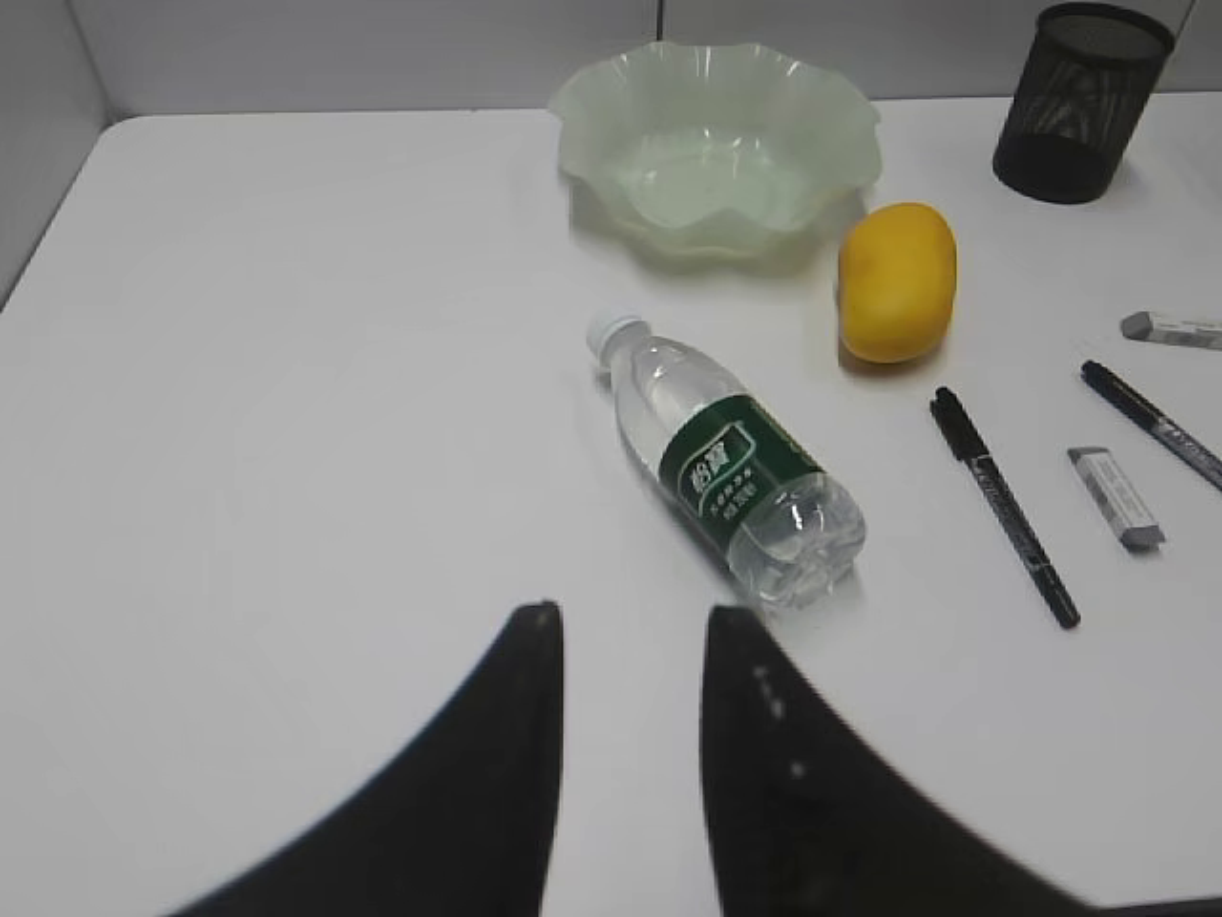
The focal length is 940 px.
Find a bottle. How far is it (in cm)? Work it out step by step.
Position in the image: (787, 530)
Edges: (666, 490), (764, 410)
Size in pixels = √((764 - 666)² + (490 - 410)²) = 127 px
Actual size ≈ 5.6 cm
Depth = focal length × actual size / size in pixels = 940 × 5.6 / 127 = 41.4 cm
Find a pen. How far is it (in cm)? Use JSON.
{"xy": [957, 428], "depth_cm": 47.6}
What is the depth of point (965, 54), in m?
0.712
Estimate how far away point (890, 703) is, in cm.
37.8
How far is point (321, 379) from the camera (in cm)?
49.9
